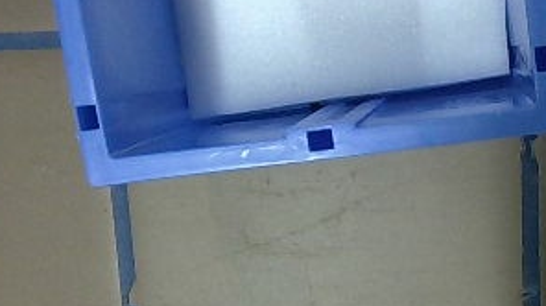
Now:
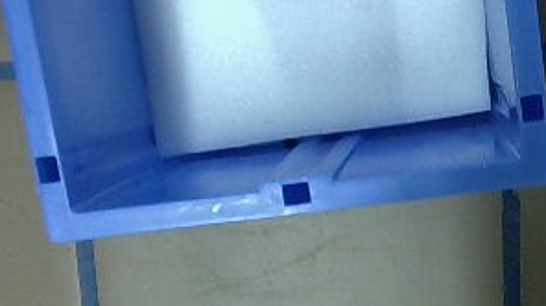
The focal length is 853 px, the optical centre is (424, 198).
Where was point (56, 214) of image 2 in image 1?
[95, 160]
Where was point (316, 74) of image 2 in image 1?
[342, 38]
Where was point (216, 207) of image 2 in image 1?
[245, 152]
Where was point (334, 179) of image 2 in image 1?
[357, 127]
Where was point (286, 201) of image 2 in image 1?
[311, 147]
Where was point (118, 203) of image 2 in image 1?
[155, 153]
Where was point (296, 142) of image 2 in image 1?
[321, 104]
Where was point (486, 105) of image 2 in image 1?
[504, 69]
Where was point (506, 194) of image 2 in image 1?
[525, 155]
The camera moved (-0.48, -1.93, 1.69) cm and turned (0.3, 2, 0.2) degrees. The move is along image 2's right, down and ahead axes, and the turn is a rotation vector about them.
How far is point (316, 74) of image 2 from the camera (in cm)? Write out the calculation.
In image 1: (342, 38)
Lens distortion: small
With the camera's turn undone = (342, 38) rotated by (-0.3, -2, -0.2) degrees = (311, 42)
Disparity in y = 42 - 74 = -32 px
Pixels from centre = 42 - 198 = -156 px
Depth = (focal length * move down - pixels from centre * move ahead) / disparity = (853 * (-1.93) - (-156) * 1.69) / (-32) = (-1646.29 - (-263.64)) / (-32) = -1382.65 / (-32) = 43.2 cm
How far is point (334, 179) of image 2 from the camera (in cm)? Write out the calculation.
In image 1: (357, 127)
Lens distortion: small
With the camera's turn undone = (357, 127) rotated by (-0.3, -2, -0.2) degrees = (327, 132)
Disparity in y = 132 - 179 = -47 px
Pixels from centre = 132 - 198 = -66 px
Depth = (focal length * move down - pixels from centre * move ahead) / disparity = (853 * (-1.93) - (-66) * 1.69) / (-47) = (-1646.29 - (-111.54)) / (-47) = -1534.75 / (-47) = 32.7 cm
